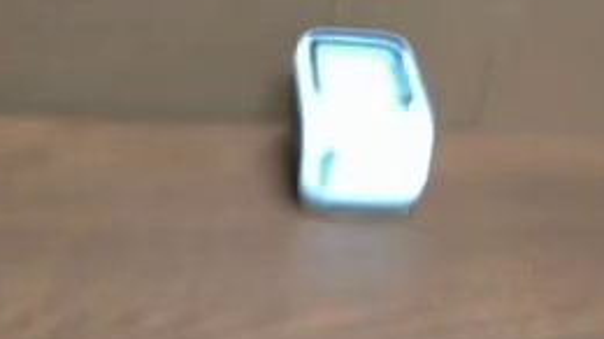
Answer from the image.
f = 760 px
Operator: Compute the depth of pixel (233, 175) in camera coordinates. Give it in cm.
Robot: Looks like 56.4 cm.
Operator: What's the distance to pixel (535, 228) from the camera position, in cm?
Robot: Roughly 54.6 cm.
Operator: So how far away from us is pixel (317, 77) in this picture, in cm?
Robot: About 54.7 cm.
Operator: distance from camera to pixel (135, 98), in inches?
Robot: It's about 24.8 in away.
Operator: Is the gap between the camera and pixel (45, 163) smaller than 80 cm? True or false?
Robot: True.
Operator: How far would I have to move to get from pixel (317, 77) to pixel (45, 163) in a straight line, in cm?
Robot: Looks like 20.8 cm.
